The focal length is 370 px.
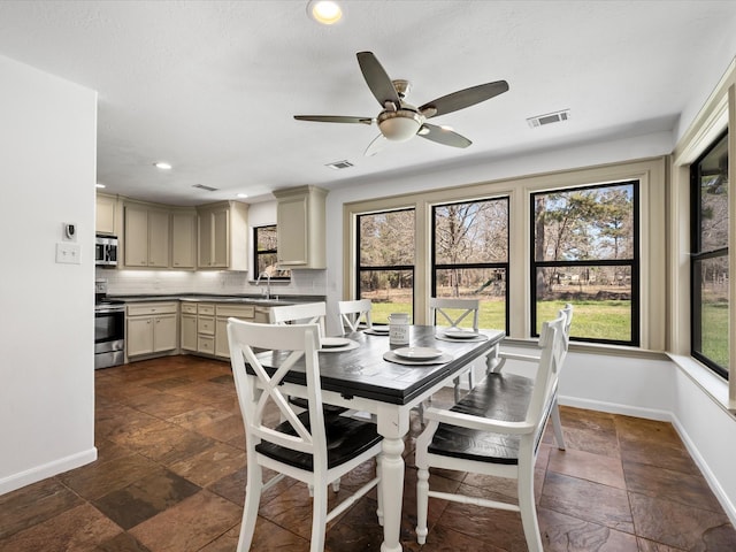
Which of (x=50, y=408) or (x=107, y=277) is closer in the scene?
(x=50, y=408)

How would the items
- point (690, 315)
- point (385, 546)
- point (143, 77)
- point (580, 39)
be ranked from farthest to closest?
point (690, 315)
point (143, 77)
point (580, 39)
point (385, 546)

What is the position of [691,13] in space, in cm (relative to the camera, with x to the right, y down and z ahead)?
(148, -120, 171)

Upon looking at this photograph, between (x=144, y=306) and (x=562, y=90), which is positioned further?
(x=144, y=306)

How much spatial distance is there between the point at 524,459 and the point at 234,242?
17.1 ft

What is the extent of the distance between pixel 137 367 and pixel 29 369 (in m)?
3.12

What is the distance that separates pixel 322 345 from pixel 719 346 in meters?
2.46

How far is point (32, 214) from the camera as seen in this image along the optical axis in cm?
215

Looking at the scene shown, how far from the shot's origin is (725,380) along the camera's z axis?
2199mm

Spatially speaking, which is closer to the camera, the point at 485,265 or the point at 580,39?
the point at 580,39

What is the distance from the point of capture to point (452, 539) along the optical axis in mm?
1672

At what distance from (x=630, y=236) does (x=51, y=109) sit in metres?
4.38

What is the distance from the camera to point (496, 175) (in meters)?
3.81

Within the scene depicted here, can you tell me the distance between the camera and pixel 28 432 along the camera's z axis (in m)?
2.13

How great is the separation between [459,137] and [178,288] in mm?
5699

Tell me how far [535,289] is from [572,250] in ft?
1.63

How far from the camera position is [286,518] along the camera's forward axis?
182cm

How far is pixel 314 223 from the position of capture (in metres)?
4.84

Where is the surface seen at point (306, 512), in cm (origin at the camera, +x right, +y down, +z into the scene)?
(-31, 118, 187)

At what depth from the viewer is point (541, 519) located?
182cm

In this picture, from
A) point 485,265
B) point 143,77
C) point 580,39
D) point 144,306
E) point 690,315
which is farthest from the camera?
point 144,306

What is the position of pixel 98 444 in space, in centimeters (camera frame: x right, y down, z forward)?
(-191, 119, 265)

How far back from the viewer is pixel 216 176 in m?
4.37
